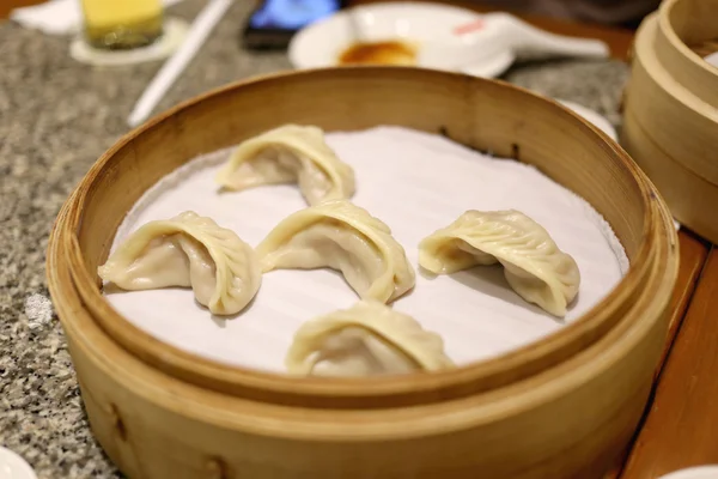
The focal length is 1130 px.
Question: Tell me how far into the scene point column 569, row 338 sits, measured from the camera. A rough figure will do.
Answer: 388 mm.

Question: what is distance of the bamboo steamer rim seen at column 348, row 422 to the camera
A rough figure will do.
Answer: 372 mm.

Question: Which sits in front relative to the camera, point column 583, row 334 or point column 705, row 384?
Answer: Point column 583, row 334.

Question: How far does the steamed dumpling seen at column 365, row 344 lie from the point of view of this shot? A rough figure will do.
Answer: 433 mm.

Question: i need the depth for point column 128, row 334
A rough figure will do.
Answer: 396 mm.

